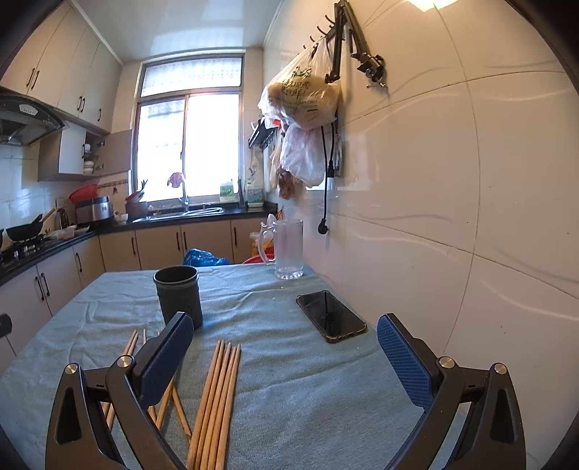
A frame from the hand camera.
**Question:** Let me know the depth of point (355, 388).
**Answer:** 22.9 cm

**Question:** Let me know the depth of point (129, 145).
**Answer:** 160.0 cm

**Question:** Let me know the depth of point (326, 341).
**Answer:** 33.5 cm

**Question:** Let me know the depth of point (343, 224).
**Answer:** 70.8 cm

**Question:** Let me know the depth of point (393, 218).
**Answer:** 47.1 cm

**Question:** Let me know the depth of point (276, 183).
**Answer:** 116.6 cm

